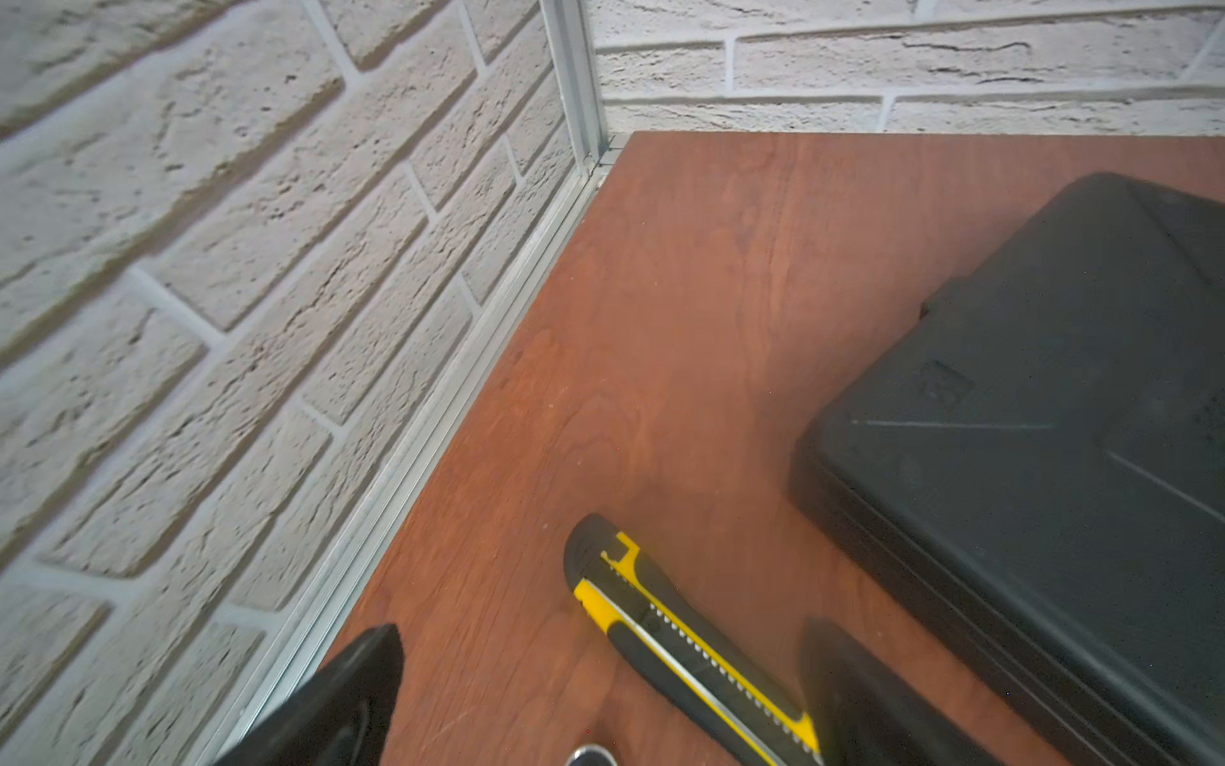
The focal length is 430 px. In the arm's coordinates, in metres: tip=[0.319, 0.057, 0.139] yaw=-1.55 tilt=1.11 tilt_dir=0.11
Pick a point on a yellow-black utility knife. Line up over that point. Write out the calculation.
Yellow-black utility knife: pixel (683, 636)
Spot straight below the gripper: (651, 682)
Gap right in the image: about 0.015 m
Gap up in the image: about 0.016 m
Image right, in the arm's axes = (cos(yaw), sin(yaw)) = (cos(-1.55), sin(-1.55)) = (0.021, -1.000)
Image up, in the arm's axes = (-sin(yaw), cos(yaw)) = (1.000, 0.021)
Move = gap right * image right + gap up * image up = 0.015 * (0.021, -1.000) + 0.016 * (1.000, 0.021) = (0.016, -0.015) m
Target = tip + move = (0.319, 0.057) + (0.016, -0.015) = (0.335, 0.042) m
Distance to move = sqrt(0.016^2 + (-0.015)^2) = 0.022 m
Lined up before moving (within 0.02 m)? 0.022 >= 0.02, so no
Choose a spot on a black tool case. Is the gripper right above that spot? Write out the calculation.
Black tool case: pixel (1059, 430)
Spot straight below the gripper: (651, 682)
Gap right in the image: about 0.165 m
Gap up in the image: about 0.071 m
Image right, in the arm's axes = (cos(yaw), sin(yaw)) = (cos(-1.55), sin(-1.55)) = (0.021, -1.000)
Image up, in the arm's axes = (-sin(yaw), cos(yaw)) = (1.000, 0.021)
Move = gap right * image right + gap up * image up = 0.165 * (0.021, -1.000) + 0.071 * (1.000, 0.021) = (0.074, -0.164) m
Target = tip + move = (0.319, 0.057) + (0.074, -0.164) = (0.393, -0.107) m
Distance to move = sqrt(0.074^2 + (-0.164)^2) = 0.180 m
Lined up (within 0.02 m)? 0.180 >= 0.02, so no
